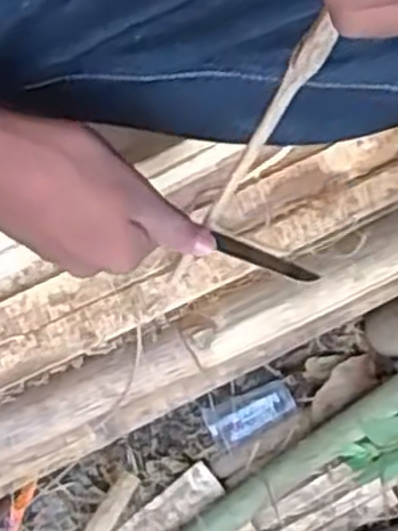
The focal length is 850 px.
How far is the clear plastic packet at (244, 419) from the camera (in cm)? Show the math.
Edge pixels: (209, 431), (293, 396)
Actual size ≈ 13.7 cm
Size in the image = √((293 − 209)² + (431 − 396)²) = 91 px
Depth = focal length × actual size ÷ size in the image = 850 × 13.7 ÷ 91 = 128.0 cm
